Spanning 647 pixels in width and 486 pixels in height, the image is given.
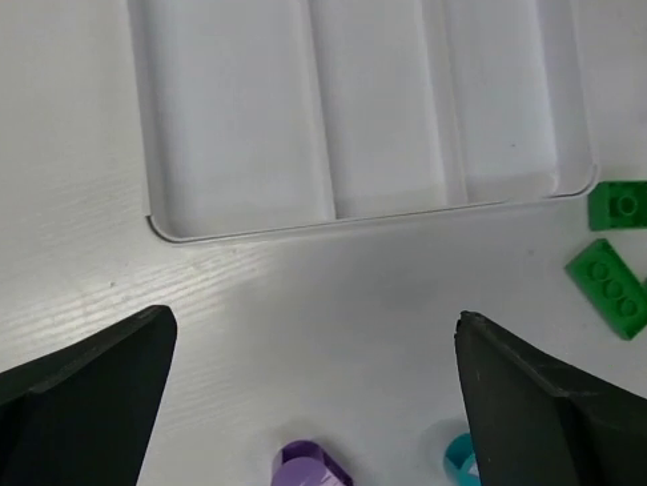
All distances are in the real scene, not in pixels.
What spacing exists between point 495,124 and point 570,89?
0.051 meters

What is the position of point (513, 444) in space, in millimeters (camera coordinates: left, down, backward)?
(-37, 40, -101)

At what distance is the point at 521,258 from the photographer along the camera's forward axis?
347 mm

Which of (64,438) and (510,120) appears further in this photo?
(510,120)

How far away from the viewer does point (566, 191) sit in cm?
33.9

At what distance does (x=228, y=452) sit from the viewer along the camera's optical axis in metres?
0.326

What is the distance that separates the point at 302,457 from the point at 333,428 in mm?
38

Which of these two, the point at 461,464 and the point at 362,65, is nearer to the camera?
the point at 461,464

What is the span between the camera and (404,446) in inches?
13.18

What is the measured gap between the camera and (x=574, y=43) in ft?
1.105

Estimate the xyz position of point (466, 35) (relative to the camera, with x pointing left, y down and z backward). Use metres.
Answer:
(-0.095, -0.137, -0.347)

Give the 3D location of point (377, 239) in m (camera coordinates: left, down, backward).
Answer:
(-0.035, -0.002, -0.339)

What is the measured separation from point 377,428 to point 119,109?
260mm

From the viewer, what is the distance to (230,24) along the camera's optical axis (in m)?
0.337

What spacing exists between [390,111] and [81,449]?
288 millimetres

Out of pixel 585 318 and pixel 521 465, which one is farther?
pixel 585 318

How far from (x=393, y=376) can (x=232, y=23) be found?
0.248m

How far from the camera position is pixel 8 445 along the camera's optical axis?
7.6 centimetres

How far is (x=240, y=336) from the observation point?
330 millimetres

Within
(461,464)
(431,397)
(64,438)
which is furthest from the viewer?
(431,397)

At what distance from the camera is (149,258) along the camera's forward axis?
327 mm

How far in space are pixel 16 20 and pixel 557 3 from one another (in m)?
0.345

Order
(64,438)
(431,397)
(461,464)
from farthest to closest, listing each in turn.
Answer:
(431,397)
(461,464)
(64,438)
